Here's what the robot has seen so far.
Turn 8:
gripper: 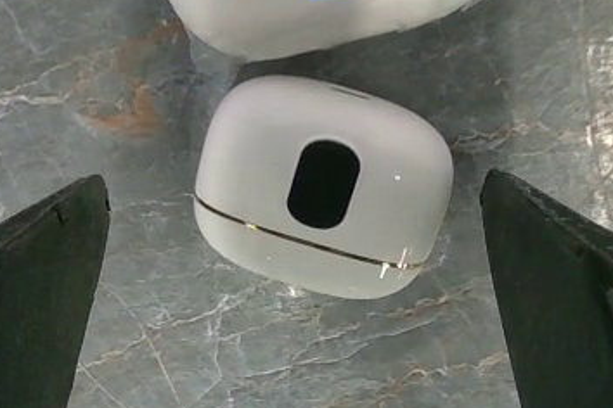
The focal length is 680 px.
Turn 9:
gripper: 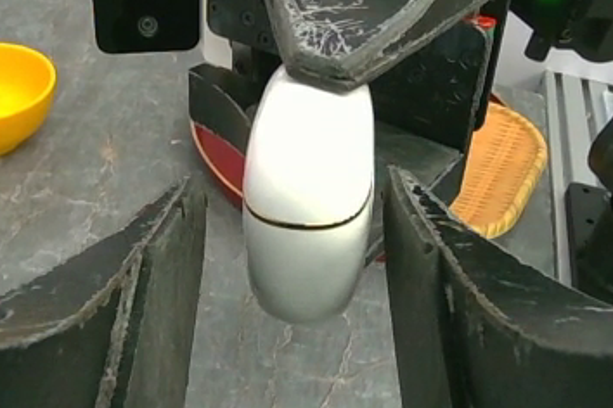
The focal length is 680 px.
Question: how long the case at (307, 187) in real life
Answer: 1.7 in

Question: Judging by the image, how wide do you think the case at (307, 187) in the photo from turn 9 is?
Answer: 0.9 in

